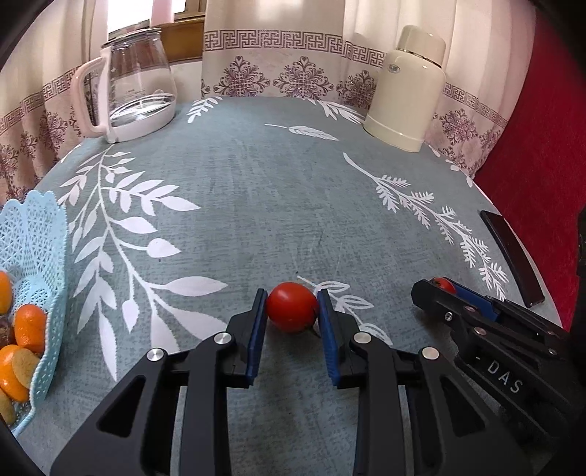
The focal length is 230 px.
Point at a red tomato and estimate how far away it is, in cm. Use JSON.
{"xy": [292, 306], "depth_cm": 10.6}
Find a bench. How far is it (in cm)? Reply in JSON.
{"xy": [256, 190], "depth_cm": 20.7}
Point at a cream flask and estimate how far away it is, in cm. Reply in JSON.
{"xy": [408, 88], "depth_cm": 27.5}
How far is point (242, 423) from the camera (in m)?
0.085
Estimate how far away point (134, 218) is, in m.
0.166
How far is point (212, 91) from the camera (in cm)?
40.6
